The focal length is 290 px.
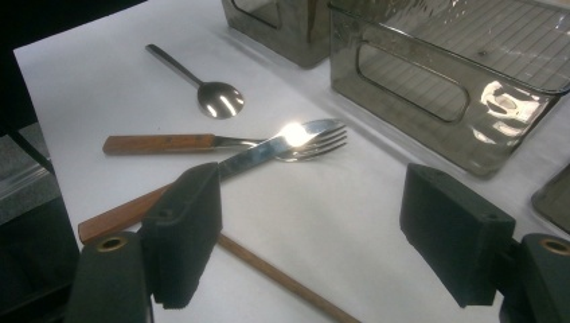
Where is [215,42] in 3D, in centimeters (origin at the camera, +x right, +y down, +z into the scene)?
(-8.1, -14.0, 34.3)

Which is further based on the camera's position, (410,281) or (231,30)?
(231,30)

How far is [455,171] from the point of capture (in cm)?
20.3

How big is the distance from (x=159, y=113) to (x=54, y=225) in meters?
0.151

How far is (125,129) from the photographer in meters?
0.268

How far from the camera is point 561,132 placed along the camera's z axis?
213 mm

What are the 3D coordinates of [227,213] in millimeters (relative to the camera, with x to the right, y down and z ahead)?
(-39, 36, 203)

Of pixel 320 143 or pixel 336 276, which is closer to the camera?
pixel 336 276

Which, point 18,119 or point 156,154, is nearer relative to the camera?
point 156,154

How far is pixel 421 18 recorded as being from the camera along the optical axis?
0.310m

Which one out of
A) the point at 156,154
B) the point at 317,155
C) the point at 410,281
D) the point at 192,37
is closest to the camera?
the point at 410,281

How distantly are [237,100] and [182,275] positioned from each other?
0.221 meters

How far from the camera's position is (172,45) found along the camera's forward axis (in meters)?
0.350

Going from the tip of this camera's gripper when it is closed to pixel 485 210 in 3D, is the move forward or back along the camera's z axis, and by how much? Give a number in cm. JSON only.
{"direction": "back", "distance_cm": 4.3}

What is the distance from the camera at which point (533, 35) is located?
28.1cm

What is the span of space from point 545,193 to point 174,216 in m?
0.204

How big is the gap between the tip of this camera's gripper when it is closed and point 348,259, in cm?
8.7

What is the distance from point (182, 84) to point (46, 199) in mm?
1104

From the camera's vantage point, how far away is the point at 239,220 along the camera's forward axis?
0.652 feet

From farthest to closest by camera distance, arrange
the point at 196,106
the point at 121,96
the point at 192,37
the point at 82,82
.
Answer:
the point at 192,37 > the point at 82,82 > the point at 121,96 > the point at 196,106

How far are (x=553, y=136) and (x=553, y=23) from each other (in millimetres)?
159

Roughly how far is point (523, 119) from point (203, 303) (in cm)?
20.3

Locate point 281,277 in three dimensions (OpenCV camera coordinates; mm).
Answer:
(-2, 68, 171)

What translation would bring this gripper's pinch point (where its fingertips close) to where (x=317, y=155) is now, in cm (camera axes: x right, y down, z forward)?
(1.7, -1.1, 11.2)

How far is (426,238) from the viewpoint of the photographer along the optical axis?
0.284 feet

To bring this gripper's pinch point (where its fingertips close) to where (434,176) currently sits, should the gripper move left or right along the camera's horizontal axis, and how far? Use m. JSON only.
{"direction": "right", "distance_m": 0.036}

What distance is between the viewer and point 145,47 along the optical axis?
350 millimetres
